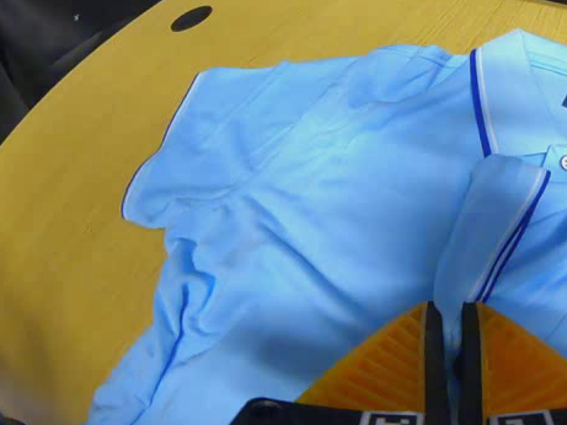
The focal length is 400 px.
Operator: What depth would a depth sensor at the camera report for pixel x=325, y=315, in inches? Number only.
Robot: 7.0
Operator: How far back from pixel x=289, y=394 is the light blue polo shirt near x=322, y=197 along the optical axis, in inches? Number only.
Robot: 2.1
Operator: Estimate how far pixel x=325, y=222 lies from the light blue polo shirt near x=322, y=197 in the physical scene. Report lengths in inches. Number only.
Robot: 0.7
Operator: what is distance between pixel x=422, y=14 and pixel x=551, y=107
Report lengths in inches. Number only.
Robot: 5.6
